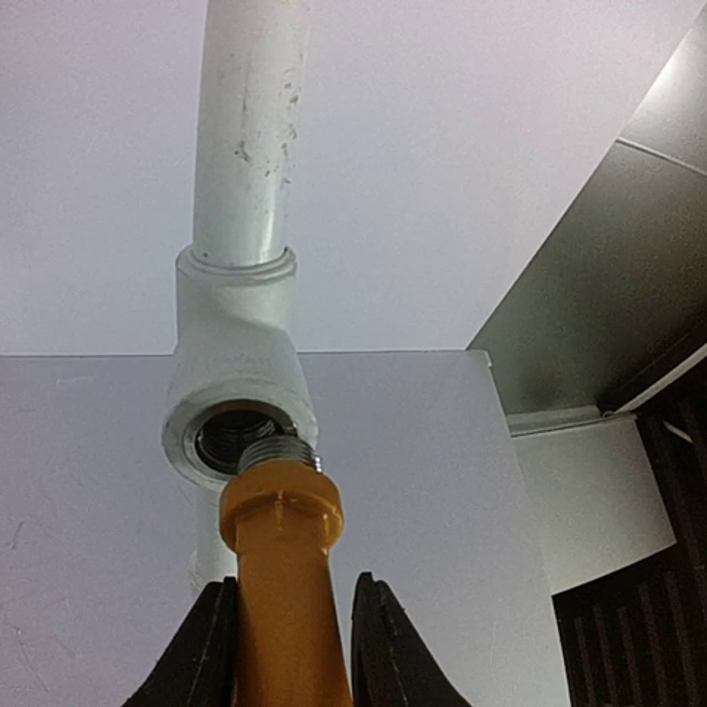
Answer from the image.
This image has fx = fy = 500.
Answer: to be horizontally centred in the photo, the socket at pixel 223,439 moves right.
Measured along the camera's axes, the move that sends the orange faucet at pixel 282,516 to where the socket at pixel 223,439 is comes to 15 mm to the left, 13 mm up and 19 mm forward.
